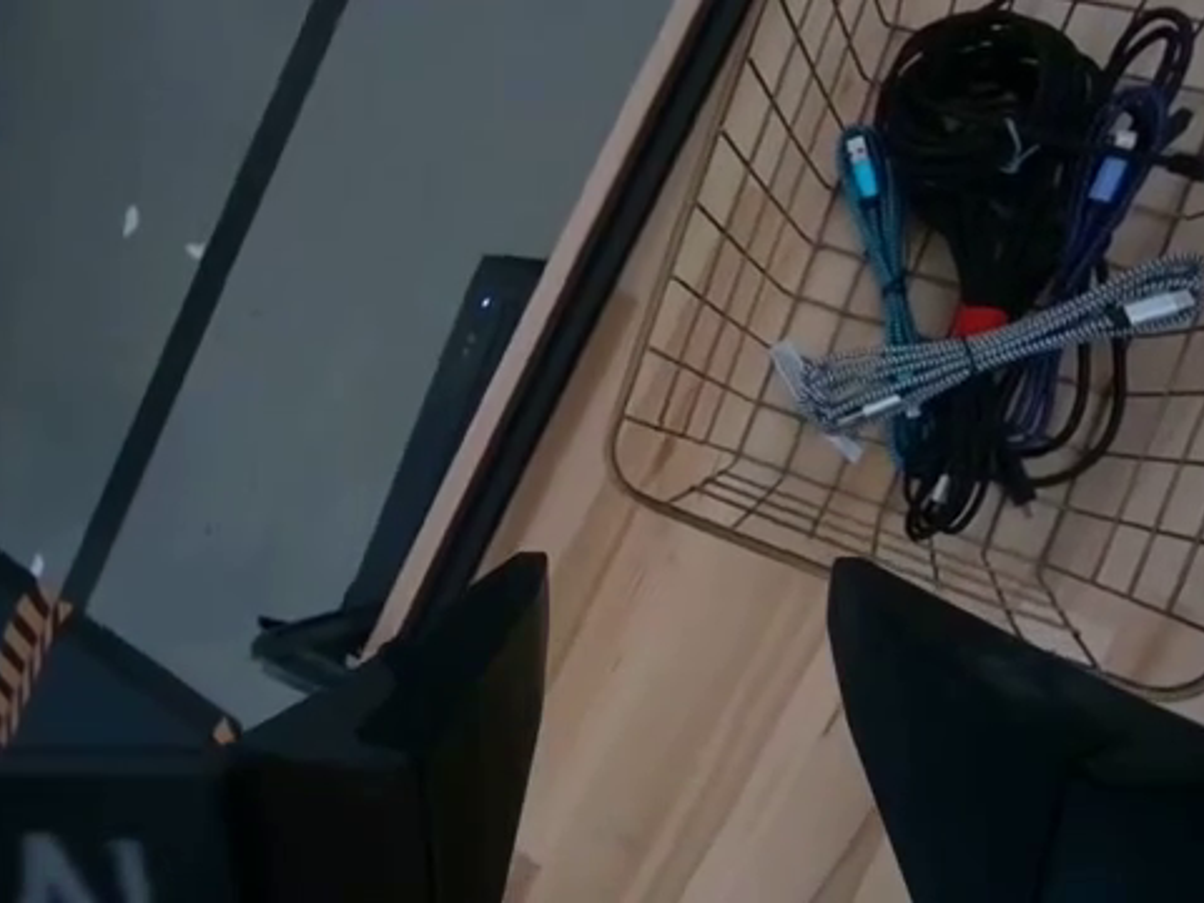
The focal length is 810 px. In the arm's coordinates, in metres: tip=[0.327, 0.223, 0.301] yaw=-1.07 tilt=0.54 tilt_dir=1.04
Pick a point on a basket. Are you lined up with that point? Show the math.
Basket: pixel (1094, 573)
Spot straight below the gripper: (837, 560)
Error right in the image ≈ 0.114 m
Error up in the image ≈ -0.006 m
Image right, in the arm's axes = (cos(yaw), sin(yaw)) = (cos(-1.07), sin(-1.07)) = (0.480, -0.877)
Image up, in the arm's axes = (-sin(yaw), cos(yaw)) = (0.877, 0.480)
Move = error right · image right + error up · image up = 0.114 · (0.480, -0.877) + (-0.006) · (0.877, 0.480) = (0.049, -0.103) m
Target = tip + move = (0.327, 0.223) + (0.049, -0.103) = (0.376, 0.120) m
Length of the move = √(0.049² + (-0.103)²) = 0.114 m
Lined up (within 0.02 m)? 0.114 ≥ 0.02, so no
